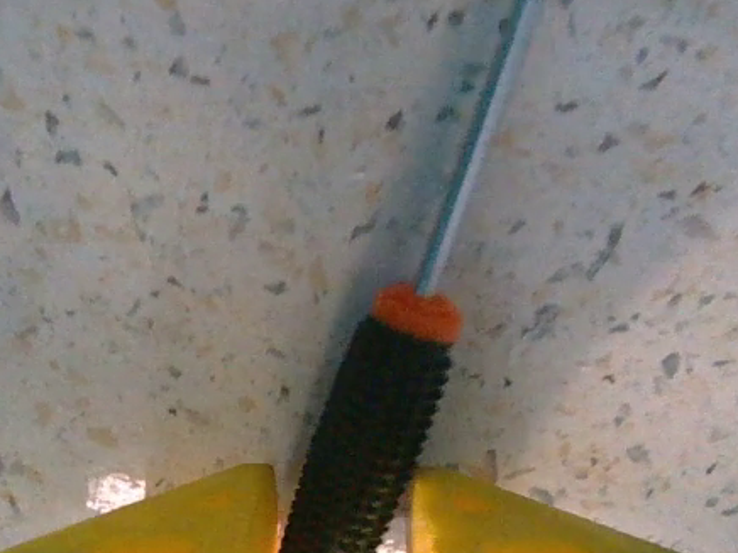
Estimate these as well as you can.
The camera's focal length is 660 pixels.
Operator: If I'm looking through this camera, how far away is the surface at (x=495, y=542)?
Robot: 71 millimetres
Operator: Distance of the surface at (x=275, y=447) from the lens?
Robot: 92 millimetres
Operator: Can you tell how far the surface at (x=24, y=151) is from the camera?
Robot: 79 millimetres
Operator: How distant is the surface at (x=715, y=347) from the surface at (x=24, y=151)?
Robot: 93 millimetres
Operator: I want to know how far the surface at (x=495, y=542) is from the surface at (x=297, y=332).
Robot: 35 millimetres
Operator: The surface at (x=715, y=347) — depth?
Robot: 91 millimetres
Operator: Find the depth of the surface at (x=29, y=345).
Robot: 86 millimetres
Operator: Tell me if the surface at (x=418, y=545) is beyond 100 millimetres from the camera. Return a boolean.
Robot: False
